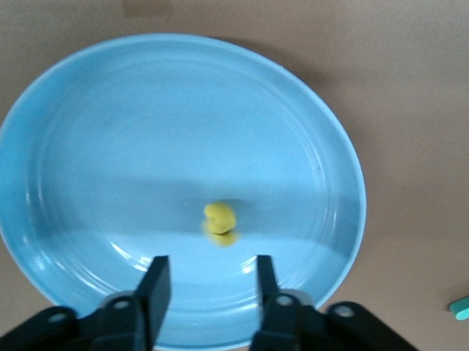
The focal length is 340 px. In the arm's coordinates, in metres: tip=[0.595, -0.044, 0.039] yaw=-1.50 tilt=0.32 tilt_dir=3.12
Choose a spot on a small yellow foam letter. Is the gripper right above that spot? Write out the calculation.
Small yellow foam letter: pixel (220, 222)
Spot straight below the gripper: (218, 227)
Error right in the image ≈ 0.001 m
Error up in the image ≈ 0.003 m
Image right, in the arm's axes = (cos(yaw), sin(yaw)) = (cos(-1.50), sin(-1.50)) = (0.071, -0.997)
Image up, in the arm's axes = (-sin(yaw), cos(yaw)) = (0.997, 0.071)
Move = error right * image right + error up * image up = 0.001 * (0.071, -0.997) + 0.003 * (0.997, 0.071) = (0.003, -0.001) m
Goal = tip + move = (0.595, -0.044) + (0.003, -0.001) = (0.598, -0.045) m
Length of the move = sqrt(0.003^2 + (-0.001)^2) = 0.003 m
Lined up (within 0.02 m)? 0.003 < 0.02, so yes
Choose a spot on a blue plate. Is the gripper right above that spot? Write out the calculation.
Blue plate: pixel (83, 151)
Spot straight below the gripper: (218, 227)
Error right in the image ≈ -0.072 m
Error up in the image ≈ 0.048 m
Image right, in the arm's axes = (cos(yaw), sin(yaw)) = (cos(-1.50), sin(-1.50)) = (0.071, -0.997)
Image up, in the arm's axes = (-sin(yaw), cos(yaw)) = (0.997, 0.071)
Move = error right * image right + error up * image up = -0.072 * (0.071, -0.997) + 0.048 * (0.997, 0.071) = (0.043, 0.075) m
Goal = tip + move = (0.595, -0.044) + (0.043, 0.075) = (0.638, 0.031) m
Length of the move = sqrt(0.043^2 + 0.075^2) = 0.086 m
Lined up (within 0.02 m)? 0.086 >= 0.02, so no
